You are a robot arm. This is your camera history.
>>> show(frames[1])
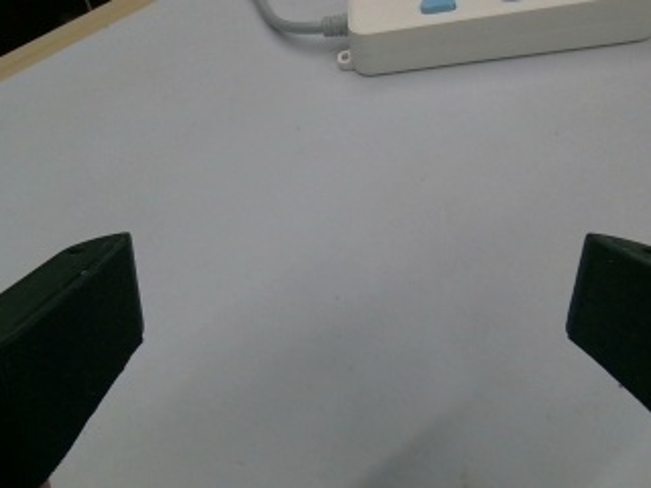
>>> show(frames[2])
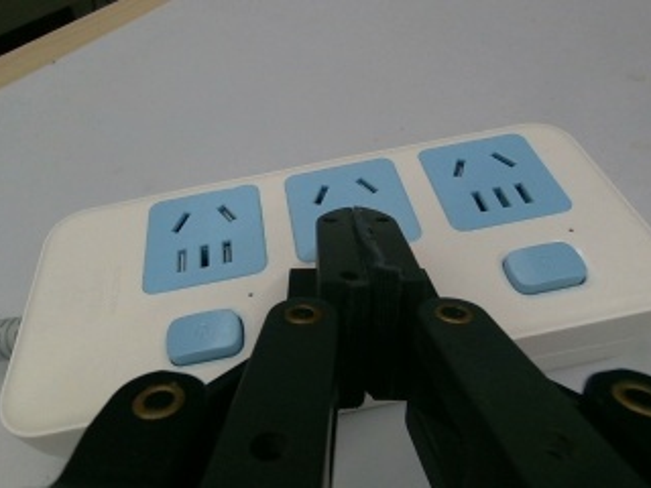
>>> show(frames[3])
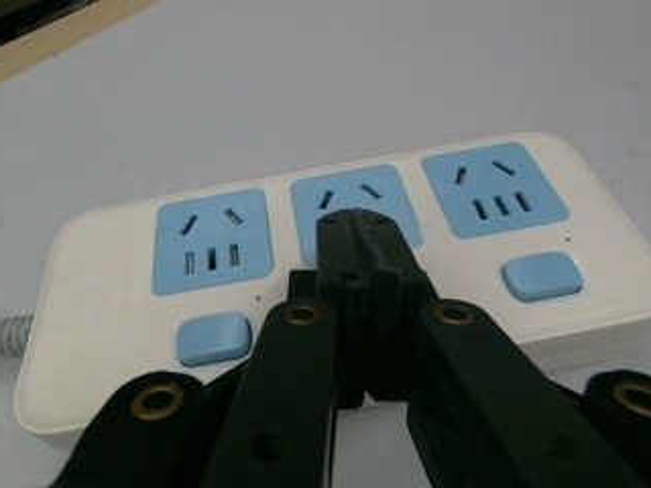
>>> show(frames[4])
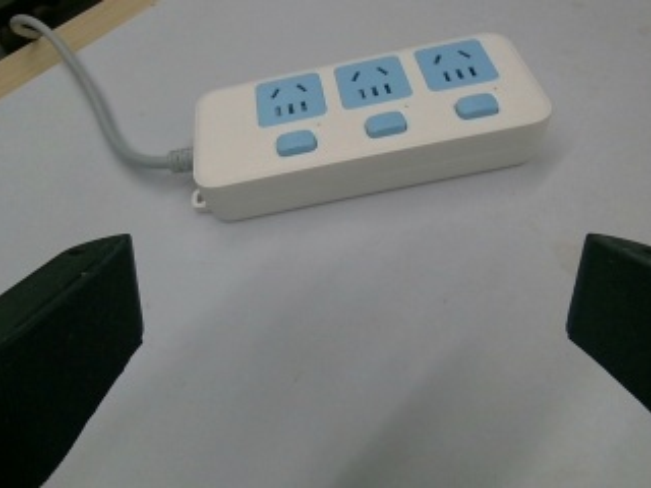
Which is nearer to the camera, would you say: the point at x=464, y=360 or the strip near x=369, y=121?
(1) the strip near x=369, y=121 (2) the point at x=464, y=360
2
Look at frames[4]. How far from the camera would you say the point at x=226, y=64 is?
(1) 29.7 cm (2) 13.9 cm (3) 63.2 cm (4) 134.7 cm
1
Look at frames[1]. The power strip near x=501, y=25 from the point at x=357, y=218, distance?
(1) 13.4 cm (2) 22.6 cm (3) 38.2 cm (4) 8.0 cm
1
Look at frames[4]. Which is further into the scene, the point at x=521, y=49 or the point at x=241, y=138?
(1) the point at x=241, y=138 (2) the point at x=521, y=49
2
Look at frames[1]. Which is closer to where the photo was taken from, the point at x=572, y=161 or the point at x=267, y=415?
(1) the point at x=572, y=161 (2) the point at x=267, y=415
2
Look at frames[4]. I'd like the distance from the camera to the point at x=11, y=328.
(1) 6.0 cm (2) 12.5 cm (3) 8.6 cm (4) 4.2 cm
1
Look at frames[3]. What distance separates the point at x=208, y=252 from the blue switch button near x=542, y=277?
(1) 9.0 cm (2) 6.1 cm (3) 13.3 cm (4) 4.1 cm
1
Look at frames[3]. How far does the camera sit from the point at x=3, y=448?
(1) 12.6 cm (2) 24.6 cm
1
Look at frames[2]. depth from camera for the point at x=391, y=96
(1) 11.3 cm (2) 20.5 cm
2
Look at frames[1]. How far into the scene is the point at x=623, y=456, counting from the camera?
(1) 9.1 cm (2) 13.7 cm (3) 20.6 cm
2
